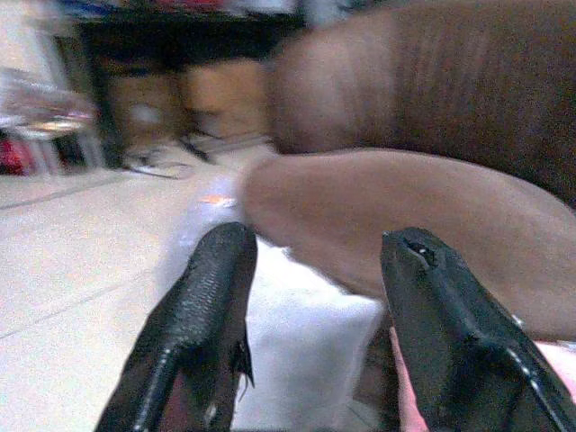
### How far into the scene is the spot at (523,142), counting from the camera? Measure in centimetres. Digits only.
79.6

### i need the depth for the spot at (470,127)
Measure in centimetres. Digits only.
85.4

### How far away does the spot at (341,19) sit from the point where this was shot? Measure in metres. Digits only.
0.951

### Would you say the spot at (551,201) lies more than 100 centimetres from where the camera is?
Nope.

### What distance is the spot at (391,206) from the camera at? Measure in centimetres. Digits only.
61.7

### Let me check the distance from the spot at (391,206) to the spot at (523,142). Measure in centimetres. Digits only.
40.8

